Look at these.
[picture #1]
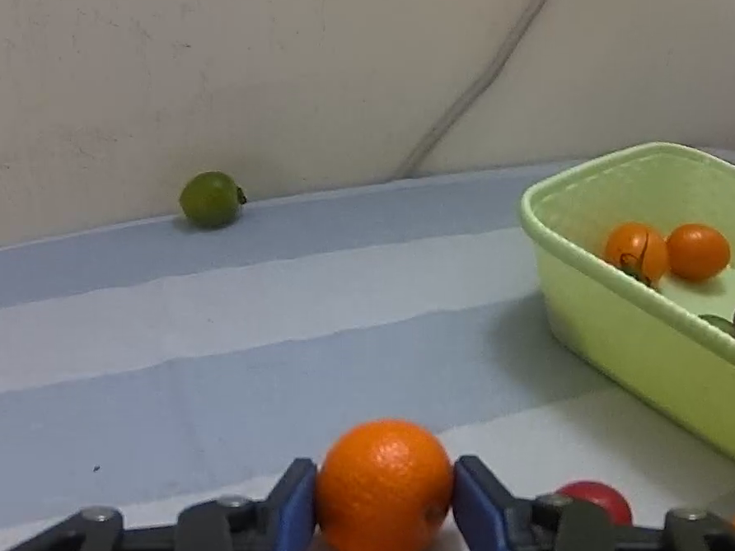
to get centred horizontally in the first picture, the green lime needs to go right.
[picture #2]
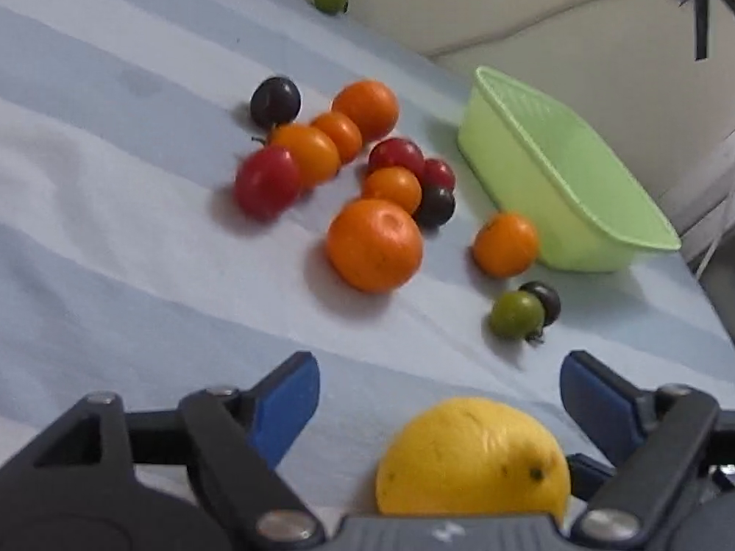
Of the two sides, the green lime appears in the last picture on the right.
